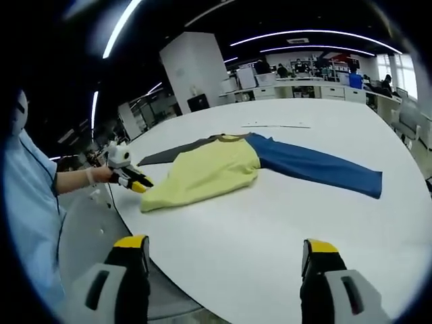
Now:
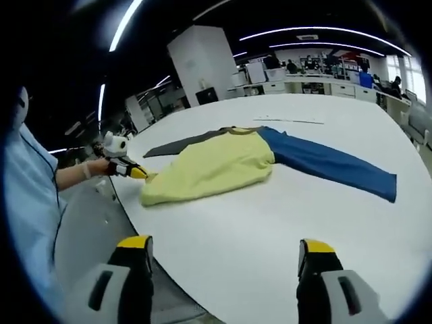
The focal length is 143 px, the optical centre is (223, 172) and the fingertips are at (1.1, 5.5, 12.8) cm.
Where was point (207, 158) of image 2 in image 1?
[198, 166]
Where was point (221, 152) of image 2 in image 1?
[211, 160]
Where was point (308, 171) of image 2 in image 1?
[293, 174]
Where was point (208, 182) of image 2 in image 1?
[199, 188]
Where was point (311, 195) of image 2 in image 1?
[294, 196]
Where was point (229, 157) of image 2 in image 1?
[218, 164]
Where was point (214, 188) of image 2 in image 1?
[204, 194]
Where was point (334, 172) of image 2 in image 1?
[318, 174]
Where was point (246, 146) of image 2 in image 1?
[233, 153]
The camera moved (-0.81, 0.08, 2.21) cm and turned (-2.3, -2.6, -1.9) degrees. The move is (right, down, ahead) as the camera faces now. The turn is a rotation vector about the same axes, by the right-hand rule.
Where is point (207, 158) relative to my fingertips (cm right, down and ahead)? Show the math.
Match in image 1: (198, 166)
Lens distortion: small
With the camera's turn undone = (198, 166) rotated by (2.3, 2.6, 1.9) degrees = (205, 160)
Shift in x = 205 - 207 = -2 px, too small to triangulate
Depth by eye: about 35.7 cm
Right of the camera = (x - centre x) * depth / focal length = (207 - 223) * 35.7 / 143 = -4.0 cm
Down from the camera = (y - centre y) * depth / focal length = (158 - 172) * 35.7 / 143 = -3.5 cm
Offset = (right, down, depth) - fingertips = (-4.0, -3.5, 35.7) - (1.1, 5.5, 12.8) = (-5.1, -9.0, 22.9) cm
Is that point where the fingertips would close? no
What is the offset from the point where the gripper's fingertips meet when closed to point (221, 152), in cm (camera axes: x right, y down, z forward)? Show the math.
Match in image 1: (211, 160)
Lens distortion: small
With the camera's turn undone = (211, 160) rotated by (2.3, 2.6, 1.9) degrees = (218, 154)
Shift in x = 218 - 221 = -3 px, too small to triangulate
Depth by eye: about 36.1 cm
Right of the camera: about -0.3 cm
Down from the camera: about -5.1 cm
Offset = (right, down, depth) - fingertips = (-0.3, -5.1, 36.1) - (1.1, 5.5, 12.8) = (-1.4, -10.6, 23.3) cm
Is that point where the fingertips would close? no
